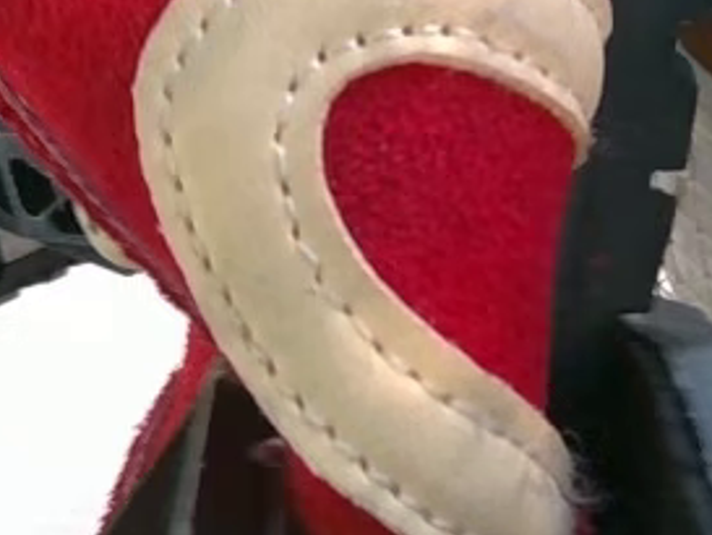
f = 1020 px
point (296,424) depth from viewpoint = 6.2 centimeters
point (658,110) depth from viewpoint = 8.2 centimeters
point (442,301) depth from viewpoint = 6.3 centimeters
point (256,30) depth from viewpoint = 6.0 centimeters
